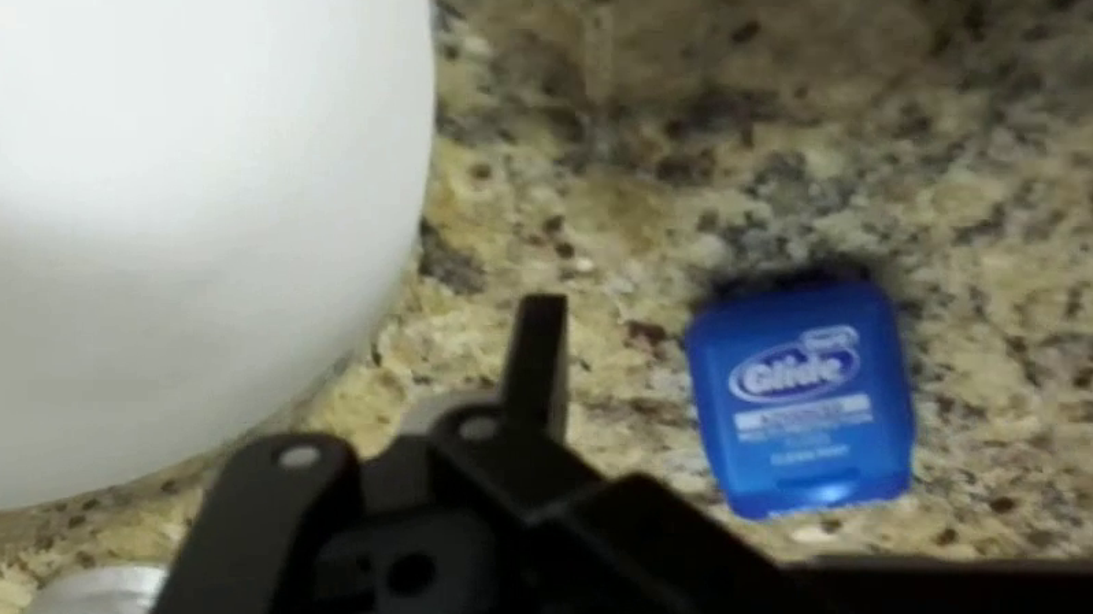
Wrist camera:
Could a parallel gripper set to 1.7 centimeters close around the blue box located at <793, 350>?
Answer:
no
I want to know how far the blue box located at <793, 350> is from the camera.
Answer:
18.7 centimeters
